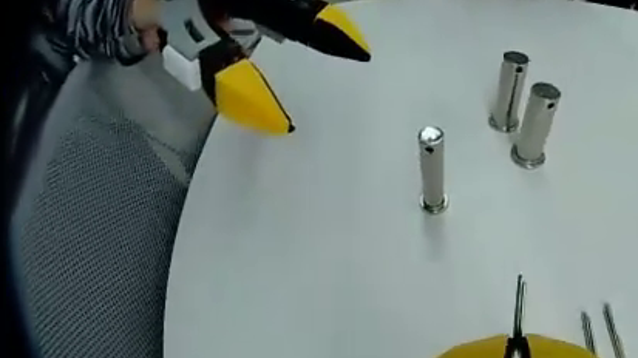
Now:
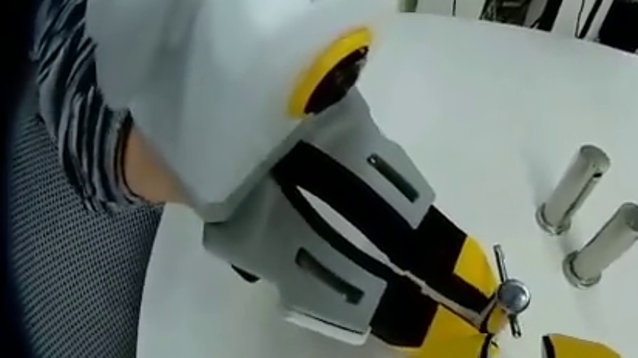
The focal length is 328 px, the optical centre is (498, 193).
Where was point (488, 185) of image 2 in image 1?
[451, 105]
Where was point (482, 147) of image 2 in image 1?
[447, 81]
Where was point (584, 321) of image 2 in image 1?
[531, 192]
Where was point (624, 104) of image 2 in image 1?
[581, 42]
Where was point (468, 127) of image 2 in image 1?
[436, 69]
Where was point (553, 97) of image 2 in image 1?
[512, 42]
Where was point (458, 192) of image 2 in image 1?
[426, 111]
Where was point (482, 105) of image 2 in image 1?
[449, 54]
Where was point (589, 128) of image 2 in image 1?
[543, 61]
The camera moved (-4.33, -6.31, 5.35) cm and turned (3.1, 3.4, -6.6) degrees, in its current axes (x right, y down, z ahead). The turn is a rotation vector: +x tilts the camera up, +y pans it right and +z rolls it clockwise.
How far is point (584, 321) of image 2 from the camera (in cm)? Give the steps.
In image 1: (531, 192)
Lens distortion: too large to triangulate
Depth by eye ~ 18.2 cm
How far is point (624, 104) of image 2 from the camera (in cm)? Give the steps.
In image 1: (581, 42)
Lens distortion: too large to triangulate
Depth by eye ~ 36.9 cm
